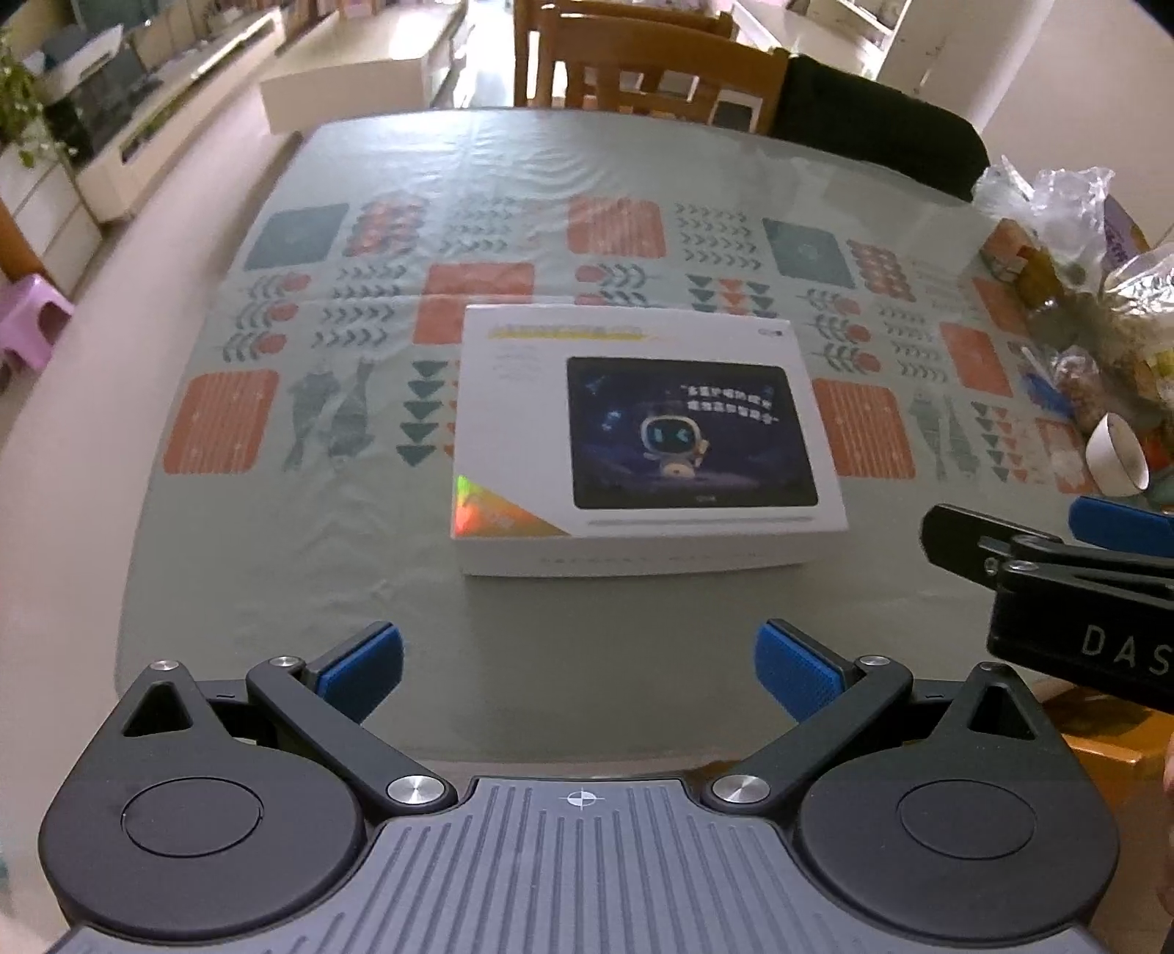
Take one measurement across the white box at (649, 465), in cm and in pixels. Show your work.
Actual span ≈ 18.9 cm
Edges: (649, 309), (649, 574)
Span in pixels = 574 - 309 = 265 px
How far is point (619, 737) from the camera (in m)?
0.335
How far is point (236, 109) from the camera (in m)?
1.892
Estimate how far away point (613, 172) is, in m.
0.569
